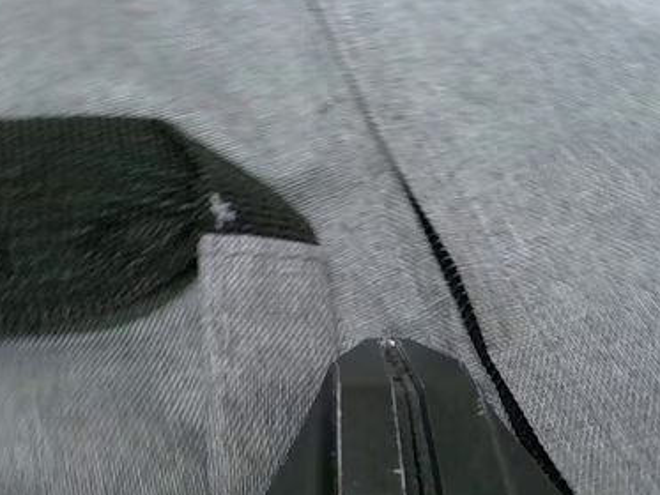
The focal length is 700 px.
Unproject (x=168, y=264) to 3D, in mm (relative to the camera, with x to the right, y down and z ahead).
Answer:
(-24, 3, 104)

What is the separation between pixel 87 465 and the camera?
0.277ft

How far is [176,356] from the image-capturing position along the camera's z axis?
9.6 centimetres

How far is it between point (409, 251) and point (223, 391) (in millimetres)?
35

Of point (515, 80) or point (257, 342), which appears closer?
point (257, 342)

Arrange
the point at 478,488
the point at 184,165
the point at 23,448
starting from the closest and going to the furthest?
the point at 478,488 < the point at 23,448 < the point at 184,165

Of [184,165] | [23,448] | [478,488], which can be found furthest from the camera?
[184,165]

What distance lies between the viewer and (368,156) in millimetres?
116

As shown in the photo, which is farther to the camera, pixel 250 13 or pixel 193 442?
pixel 250 13

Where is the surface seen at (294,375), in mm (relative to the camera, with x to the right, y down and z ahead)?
(-5, 18, 94)

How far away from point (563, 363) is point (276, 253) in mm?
44

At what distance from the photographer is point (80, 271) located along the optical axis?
0.103 m

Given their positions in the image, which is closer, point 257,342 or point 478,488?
point 478,488

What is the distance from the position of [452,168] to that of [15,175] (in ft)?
0.232

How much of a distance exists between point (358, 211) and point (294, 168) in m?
0.014

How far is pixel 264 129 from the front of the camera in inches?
4.76

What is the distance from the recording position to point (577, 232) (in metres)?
0.105

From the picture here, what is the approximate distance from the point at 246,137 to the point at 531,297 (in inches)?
2.14

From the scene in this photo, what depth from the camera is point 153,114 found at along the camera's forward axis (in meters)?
0.123

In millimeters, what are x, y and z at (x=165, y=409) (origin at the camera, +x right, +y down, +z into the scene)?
(-22, 21, 90)

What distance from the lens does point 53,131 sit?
0.390 ft

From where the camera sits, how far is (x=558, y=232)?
10.5 cm
